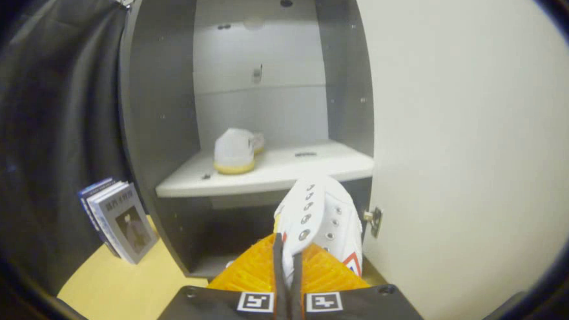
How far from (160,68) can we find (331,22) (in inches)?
15.21

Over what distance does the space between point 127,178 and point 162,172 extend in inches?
26.85

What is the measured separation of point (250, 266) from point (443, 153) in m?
0.206

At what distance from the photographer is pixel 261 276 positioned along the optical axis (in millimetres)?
94

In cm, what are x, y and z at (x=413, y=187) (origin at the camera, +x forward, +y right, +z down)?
(22.5, 15.8, 4.0)

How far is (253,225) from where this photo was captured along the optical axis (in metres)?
0.485

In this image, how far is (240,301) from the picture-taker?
0.212 ft

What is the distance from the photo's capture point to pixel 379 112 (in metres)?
0.276

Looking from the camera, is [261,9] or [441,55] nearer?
[441,55]

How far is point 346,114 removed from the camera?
41.6 centimetres

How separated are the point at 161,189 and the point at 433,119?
1.154ft

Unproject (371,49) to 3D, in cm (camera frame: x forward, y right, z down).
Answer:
(25.3, 12.7, -18.6)

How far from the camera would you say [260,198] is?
0.599 m

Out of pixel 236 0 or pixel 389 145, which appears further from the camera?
pixel 236 0

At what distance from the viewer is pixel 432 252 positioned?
18.5 centimetres

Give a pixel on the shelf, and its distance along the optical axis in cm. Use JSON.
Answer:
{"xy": [272, 170], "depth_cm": 32.1}

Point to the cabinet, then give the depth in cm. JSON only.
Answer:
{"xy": [155, 105], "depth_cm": 27.0}

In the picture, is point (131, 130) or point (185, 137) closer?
point (131, 130)

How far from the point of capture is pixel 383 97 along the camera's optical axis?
0.259m

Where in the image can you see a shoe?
[323,218]
